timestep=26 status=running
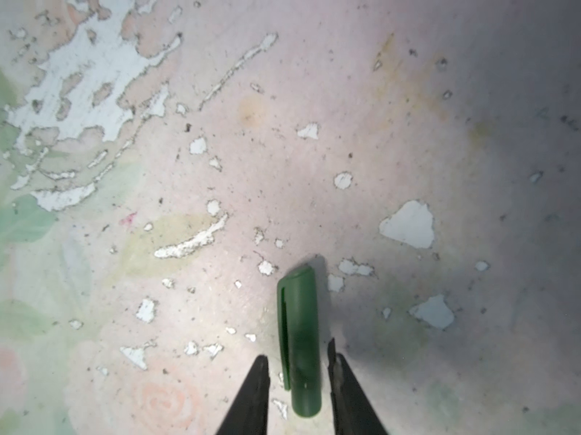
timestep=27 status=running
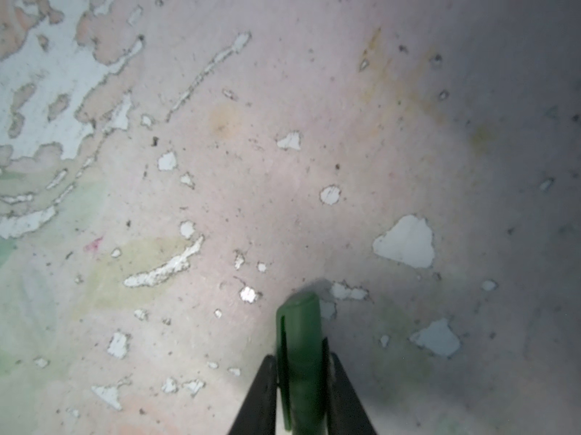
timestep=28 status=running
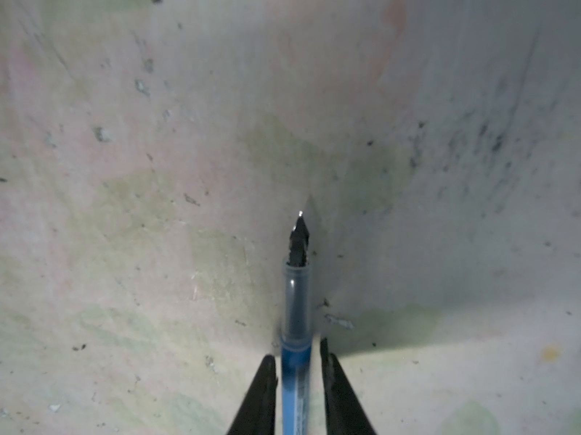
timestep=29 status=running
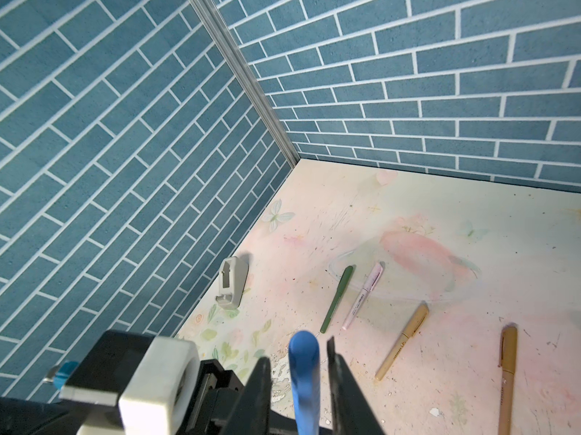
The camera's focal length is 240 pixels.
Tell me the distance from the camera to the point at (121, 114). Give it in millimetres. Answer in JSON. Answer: {"value_mm": 530}
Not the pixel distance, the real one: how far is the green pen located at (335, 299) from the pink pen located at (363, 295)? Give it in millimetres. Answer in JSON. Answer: {"value_mm": 55}
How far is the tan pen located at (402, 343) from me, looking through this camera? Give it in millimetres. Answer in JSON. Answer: {"value_mm": 391}
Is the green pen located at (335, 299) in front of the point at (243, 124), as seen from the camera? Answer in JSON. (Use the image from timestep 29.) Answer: {"value": true}
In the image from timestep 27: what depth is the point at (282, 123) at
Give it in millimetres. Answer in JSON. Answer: {"value_mm": 90}
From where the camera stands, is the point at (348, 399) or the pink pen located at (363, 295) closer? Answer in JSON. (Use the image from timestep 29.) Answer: {"value": "point at (348, 399)"}
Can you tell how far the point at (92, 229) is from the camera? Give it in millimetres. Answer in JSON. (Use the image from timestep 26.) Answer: {"value_mm": 121}
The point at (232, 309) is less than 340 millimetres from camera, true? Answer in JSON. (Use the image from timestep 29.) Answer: {"value": false}
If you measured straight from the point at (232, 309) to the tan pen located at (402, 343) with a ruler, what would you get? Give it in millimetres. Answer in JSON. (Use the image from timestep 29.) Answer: {"value_mm": 395}
